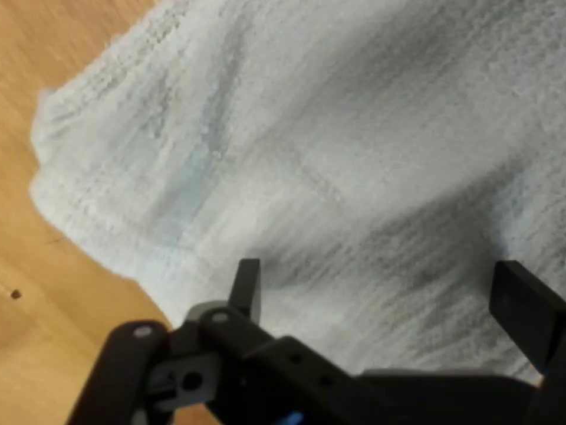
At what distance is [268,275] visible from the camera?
181 mm

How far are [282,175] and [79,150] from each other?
81 mm

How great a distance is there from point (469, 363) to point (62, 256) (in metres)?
0.186

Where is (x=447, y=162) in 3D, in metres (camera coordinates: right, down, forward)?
(0.058, -0.018, 0.151)

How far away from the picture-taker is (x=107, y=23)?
0.158 m

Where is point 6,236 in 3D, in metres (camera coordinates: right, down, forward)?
(-0.125, 0.011, 0.200)

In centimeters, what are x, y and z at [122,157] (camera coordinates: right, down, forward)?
(-6.2, -2.1, 16.9)

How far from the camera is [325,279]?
0.582 ft

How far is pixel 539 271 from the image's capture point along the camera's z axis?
0.529 feet

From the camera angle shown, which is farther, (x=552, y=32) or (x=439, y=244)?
(x=439, y=244)

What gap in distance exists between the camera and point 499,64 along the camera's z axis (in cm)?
13.8

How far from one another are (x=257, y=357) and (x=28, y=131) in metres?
0.145

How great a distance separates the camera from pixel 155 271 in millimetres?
190

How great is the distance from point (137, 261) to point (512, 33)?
164 millimetres

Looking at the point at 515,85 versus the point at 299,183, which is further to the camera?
the point at 299,183

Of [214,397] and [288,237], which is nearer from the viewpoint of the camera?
[214,397]

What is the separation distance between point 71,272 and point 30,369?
7.1 cm

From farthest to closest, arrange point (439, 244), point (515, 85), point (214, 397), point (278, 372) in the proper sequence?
1. point (439, 244)
2. point (515, 85)
3. point (214, 397)
4. point (278, 372)

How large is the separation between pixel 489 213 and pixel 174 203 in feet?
0.395

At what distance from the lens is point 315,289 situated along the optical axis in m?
0.180

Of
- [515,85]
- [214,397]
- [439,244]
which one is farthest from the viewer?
[439,244]

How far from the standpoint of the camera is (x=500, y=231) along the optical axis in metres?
0.158

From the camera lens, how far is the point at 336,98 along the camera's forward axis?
15.0 cm
